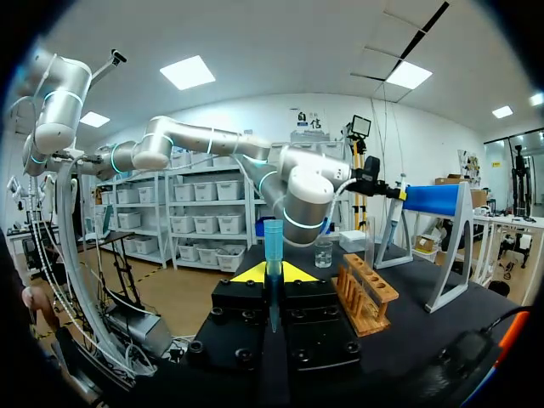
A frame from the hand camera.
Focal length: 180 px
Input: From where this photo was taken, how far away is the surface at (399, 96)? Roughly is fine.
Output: 2.2 m
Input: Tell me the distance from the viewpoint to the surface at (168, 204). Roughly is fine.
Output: 2.1 m
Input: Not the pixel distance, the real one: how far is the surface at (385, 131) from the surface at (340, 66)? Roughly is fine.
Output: 1.4 m
